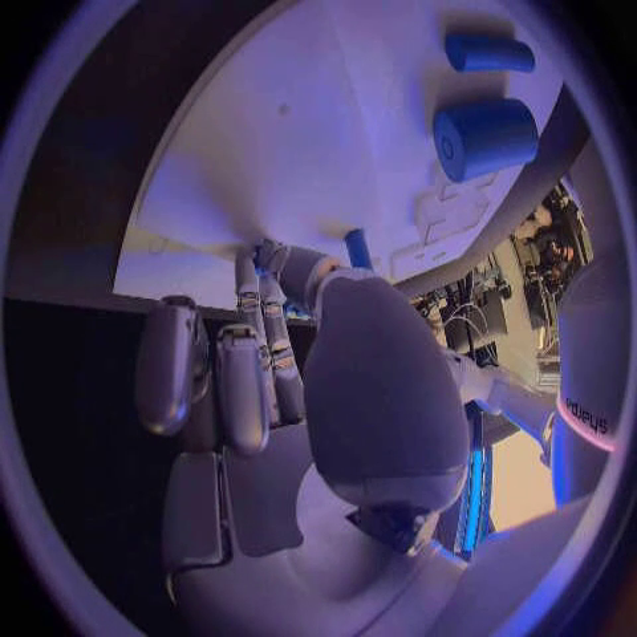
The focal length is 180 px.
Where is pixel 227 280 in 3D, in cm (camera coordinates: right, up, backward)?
(-8.9, 3.1, -17.0)

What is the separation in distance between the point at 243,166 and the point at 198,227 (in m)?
0.046

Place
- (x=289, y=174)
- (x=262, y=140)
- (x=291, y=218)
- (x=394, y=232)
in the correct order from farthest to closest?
(x=394, y=232), (x=291, y=218), (x=289, y=174), (x=262, y=140)

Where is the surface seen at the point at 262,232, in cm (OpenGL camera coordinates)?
(-3.8, 4.9, -12.1)

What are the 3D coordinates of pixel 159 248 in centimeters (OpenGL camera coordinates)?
(-11.0, 3.9, -9.6)

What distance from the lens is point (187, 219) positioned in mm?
85

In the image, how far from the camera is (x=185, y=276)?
13.8 centimetres

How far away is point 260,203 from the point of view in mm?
97

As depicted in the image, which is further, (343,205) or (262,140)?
(343,205)

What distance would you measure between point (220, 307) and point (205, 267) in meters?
0.098

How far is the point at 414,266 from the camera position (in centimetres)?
26.4

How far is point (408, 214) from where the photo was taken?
0.141m

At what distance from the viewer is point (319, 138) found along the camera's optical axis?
0.230 ft

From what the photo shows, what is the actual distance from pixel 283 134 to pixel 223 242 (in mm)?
75

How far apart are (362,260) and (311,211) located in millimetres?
46

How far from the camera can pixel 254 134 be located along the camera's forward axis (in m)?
0.060

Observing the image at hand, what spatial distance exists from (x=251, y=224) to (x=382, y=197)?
96 mm

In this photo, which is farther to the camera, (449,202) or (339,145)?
(449,202)

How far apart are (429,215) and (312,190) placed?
0.103 metres

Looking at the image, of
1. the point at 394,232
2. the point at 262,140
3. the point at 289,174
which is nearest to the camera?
the point at 262,140

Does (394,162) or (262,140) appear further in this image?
(394,162)

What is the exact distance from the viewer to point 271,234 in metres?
0.126

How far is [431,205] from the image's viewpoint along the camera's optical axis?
121 mm
